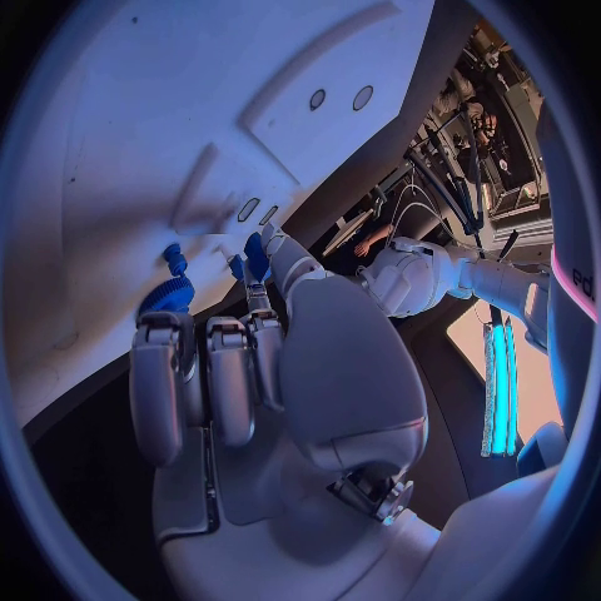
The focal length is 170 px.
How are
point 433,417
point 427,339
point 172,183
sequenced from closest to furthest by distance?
1. point 172,183
2. point 433,417
3. point 427,339

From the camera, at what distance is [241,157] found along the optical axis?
8.2 cm

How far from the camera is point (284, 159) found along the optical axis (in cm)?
10.7

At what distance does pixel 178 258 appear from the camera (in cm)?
10.2

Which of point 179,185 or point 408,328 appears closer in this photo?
point 179,185

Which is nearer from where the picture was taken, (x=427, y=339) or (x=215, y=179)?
(x=215, y=179)

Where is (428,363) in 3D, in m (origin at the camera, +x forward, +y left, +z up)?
(1.732, -1.726, -0.660)

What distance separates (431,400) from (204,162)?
7.241ft

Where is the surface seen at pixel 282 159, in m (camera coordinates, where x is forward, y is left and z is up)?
(0.105, 0.010, 0.081)

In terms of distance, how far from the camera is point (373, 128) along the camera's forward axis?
14.5 centimetres

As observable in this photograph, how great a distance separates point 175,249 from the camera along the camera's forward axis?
0.103 metres

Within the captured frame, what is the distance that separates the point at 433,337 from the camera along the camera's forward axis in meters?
1.962

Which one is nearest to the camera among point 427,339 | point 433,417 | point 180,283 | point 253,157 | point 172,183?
point 172,183

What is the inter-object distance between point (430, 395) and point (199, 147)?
88.65 inches

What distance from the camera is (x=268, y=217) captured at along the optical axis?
16.9 centimetres

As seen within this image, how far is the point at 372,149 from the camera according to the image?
214mm

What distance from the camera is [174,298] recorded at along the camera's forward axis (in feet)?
0.436

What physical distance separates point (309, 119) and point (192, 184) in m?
0.079

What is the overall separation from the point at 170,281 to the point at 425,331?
3049 mm

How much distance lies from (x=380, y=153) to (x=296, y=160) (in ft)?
0.801

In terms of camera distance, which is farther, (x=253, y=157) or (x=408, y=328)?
(x=408, y=328)

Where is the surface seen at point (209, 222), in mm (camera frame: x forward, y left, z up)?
(105, 61, 44)

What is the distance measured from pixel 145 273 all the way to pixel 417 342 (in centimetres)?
293.6
